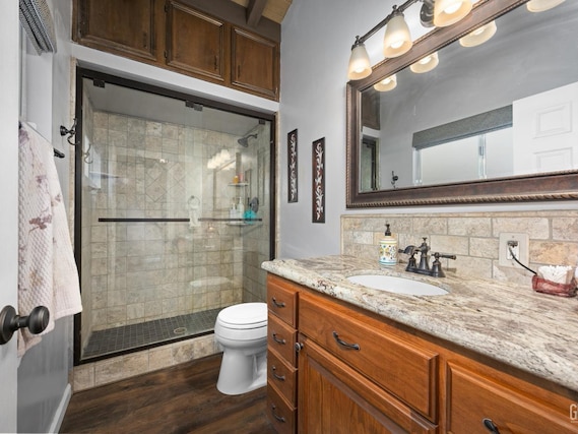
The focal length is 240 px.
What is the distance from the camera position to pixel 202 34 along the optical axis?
198 centimetres

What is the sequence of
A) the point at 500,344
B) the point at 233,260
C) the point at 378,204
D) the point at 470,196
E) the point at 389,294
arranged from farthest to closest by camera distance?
the point at 233,260 → the point at 378,204 → the point at 470,196 → the point at 389,294 → the point at 500,344

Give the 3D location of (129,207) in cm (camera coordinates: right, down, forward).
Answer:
(-146, -8, 218)

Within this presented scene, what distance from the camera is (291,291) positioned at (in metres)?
1.10

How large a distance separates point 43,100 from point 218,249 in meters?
1.77

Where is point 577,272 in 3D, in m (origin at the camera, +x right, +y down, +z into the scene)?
(0.69, 0.13, 0.59)

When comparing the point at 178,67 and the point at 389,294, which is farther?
the point at 178,67

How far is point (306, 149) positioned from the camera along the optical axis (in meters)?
2.02

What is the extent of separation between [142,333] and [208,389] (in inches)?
32.0

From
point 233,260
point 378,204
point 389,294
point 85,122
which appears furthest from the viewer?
point 233,260

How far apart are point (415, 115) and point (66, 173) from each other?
202cm

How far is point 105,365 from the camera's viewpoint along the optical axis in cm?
165

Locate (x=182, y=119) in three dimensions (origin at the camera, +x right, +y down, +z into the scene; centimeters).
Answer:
(-99, -90, 223)

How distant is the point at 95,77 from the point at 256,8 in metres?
1.41

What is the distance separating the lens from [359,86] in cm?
154

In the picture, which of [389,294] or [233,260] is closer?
[389,294]

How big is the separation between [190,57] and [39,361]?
2124mm

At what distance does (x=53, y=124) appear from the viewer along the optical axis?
1195 millimetres

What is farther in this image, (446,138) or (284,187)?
(284,187)

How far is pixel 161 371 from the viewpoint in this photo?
1796 mm

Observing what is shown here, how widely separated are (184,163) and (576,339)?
8.52ft

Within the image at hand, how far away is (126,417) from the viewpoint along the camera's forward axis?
1367mm

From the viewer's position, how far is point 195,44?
6.39 ft
